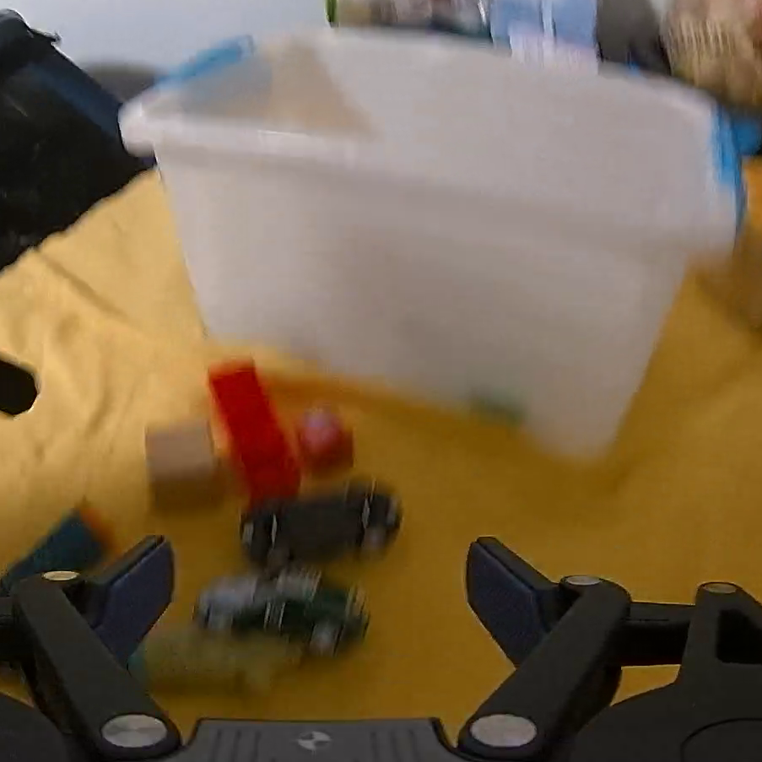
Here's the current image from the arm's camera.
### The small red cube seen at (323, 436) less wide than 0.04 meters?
Yes

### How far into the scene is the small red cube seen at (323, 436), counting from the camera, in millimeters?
283 millimeters

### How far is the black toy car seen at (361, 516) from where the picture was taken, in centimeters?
25.6 centimeters

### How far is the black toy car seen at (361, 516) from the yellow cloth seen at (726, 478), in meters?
0.178 meters

